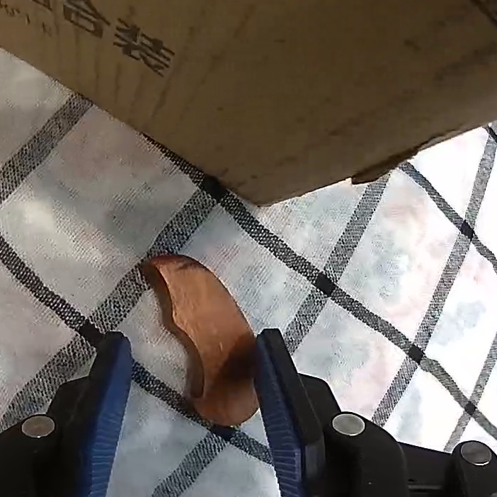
Tell me the width of the brown scraper in the real world.
Answer: It's about 2.0 centimeters across.
Tell me the distance between the camera and the brown scraper.
Answer: 12.1 centimeters from the camera.
